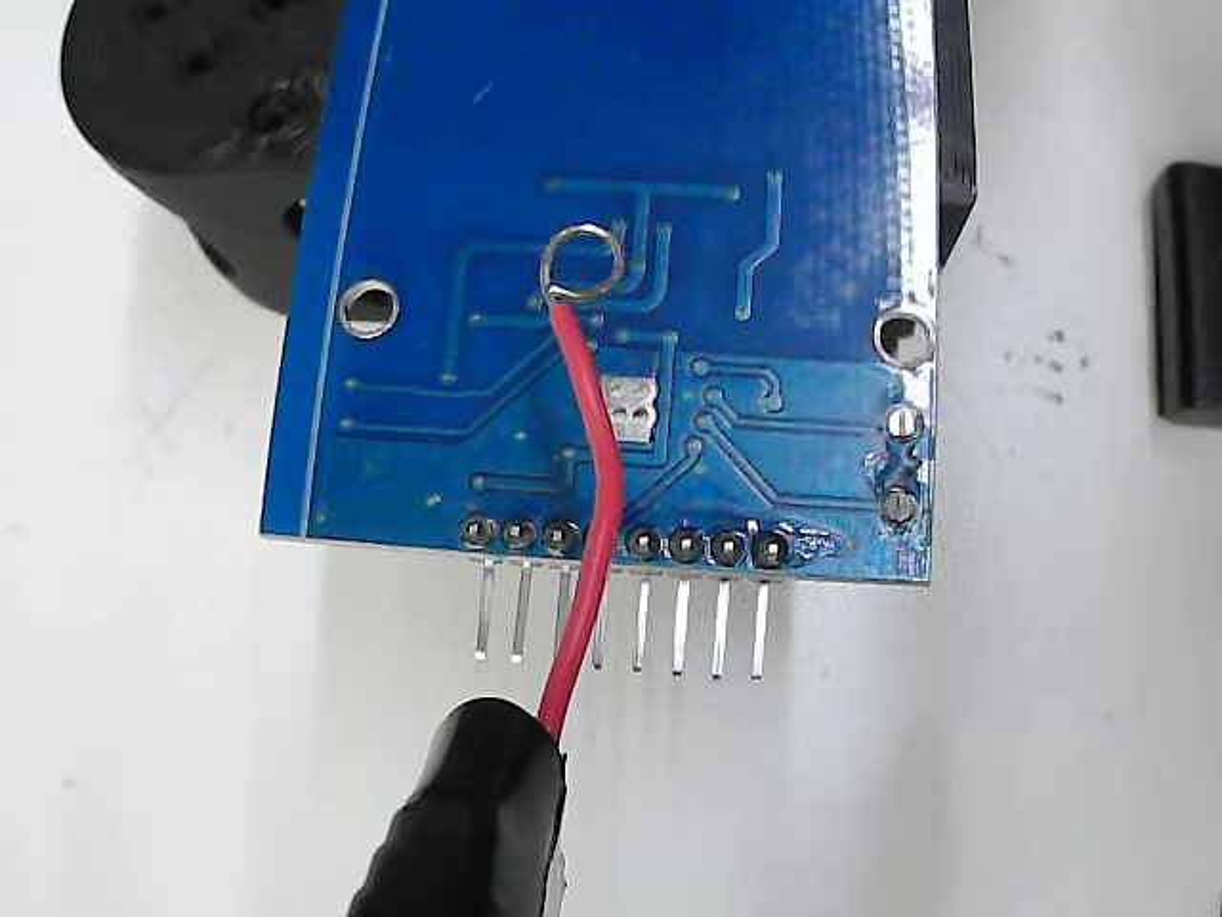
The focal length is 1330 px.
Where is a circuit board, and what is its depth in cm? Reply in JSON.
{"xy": [762, 113], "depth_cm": 17.7}
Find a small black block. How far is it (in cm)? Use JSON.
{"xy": [1188, 285], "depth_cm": 23.2}
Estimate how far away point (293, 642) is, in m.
0.245
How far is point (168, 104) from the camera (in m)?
0.190
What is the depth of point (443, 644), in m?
0.243
